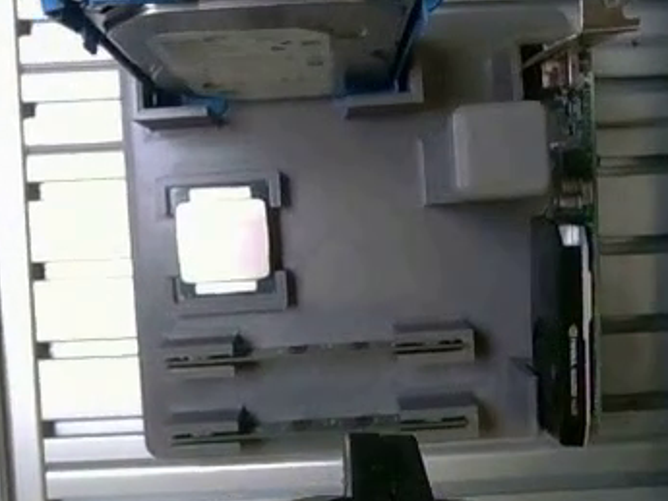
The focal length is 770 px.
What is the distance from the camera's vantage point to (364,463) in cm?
13.7

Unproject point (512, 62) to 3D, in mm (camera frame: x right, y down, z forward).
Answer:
(77, -81, 329)

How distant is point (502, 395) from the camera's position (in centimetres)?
37.0

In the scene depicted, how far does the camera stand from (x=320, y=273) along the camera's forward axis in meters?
0.369

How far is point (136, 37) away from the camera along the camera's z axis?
243 millimetres

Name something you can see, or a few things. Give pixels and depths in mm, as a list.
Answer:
- gray holder (343, 271): 369 mm

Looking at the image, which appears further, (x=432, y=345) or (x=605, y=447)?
(x=605, y=447)

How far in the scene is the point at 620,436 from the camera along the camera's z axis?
38.5 cm

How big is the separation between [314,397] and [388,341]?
0.149ft

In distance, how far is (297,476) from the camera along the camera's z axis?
0.381 metres

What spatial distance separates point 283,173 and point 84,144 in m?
0.101

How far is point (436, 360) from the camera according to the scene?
353 mm

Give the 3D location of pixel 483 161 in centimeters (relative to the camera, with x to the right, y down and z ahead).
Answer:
(4.5, -2.7, 22.9)

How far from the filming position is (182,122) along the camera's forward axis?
34.6cm

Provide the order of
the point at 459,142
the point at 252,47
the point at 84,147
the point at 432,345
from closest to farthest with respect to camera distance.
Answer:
the point at 459,142 → the point at 252,47 → the point at 432,345 → the point at 84,147

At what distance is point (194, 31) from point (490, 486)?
0.872ft

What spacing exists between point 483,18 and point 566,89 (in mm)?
84
